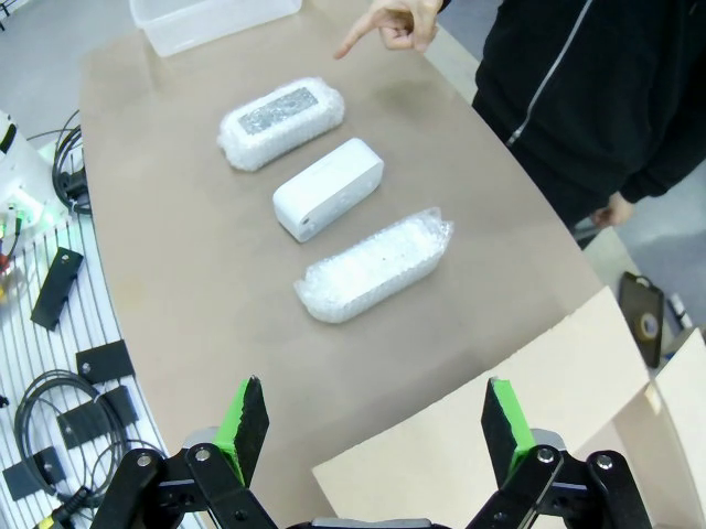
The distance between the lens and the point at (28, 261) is 0.604 meters.
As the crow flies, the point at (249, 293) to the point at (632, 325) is 1.660 meters.
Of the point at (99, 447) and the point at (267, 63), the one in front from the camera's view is the point at (99, 447).
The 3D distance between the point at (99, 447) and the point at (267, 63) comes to 0.688 meters.
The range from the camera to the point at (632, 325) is 1.433 meters.
